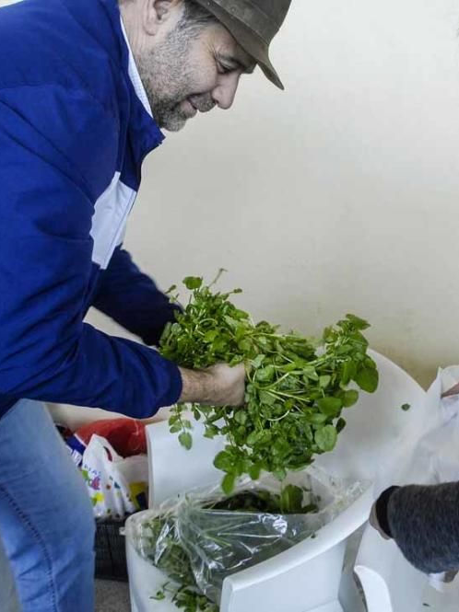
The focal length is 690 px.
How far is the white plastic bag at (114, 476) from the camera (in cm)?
186.8
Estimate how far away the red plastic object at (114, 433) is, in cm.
210.4
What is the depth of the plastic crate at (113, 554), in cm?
186.1
